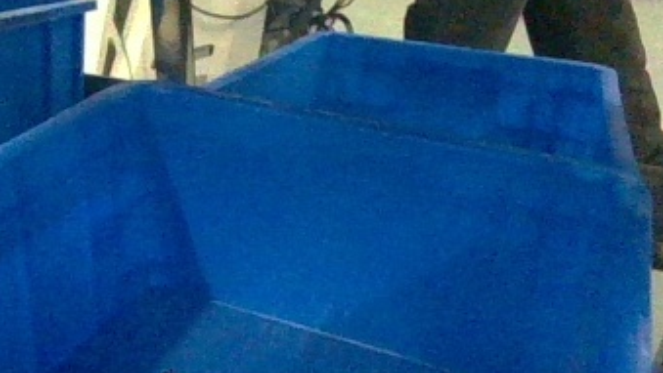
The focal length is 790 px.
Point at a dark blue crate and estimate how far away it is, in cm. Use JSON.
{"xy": [497, 110], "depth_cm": 87.3}
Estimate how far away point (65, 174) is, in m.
0.47
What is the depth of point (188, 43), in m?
0.99
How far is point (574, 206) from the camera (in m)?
0.45
